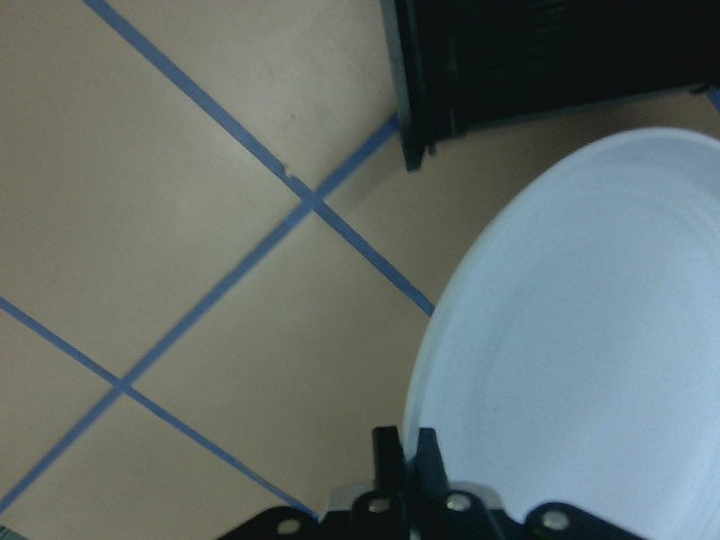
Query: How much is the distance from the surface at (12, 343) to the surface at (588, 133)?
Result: Approximately 0.477 metres
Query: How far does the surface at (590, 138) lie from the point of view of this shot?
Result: Approximately 0.352 metres
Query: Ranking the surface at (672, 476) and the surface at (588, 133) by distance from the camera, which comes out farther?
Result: The surface at (588, 133)
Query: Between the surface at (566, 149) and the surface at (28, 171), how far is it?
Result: Approximately 0.376 metres
